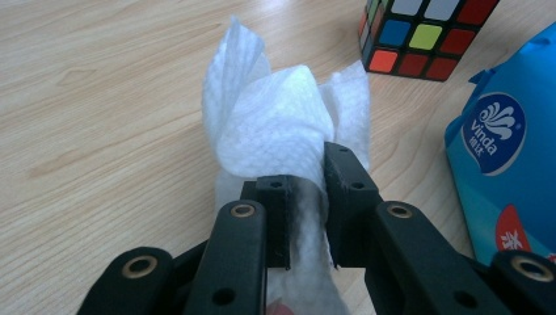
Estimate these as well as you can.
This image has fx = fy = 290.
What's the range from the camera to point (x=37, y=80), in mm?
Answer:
Maybe 161 mm.
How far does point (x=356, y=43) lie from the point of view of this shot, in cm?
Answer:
Depth: 21.0 cm.
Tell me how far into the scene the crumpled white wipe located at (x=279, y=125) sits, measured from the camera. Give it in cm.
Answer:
9.1 cm, roughly.
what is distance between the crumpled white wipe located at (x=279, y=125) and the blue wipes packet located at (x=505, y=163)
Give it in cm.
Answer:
Around 8.2 cm.
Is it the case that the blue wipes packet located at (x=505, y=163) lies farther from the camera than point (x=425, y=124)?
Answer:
No
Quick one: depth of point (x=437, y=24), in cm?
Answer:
That's 16.0 cm.
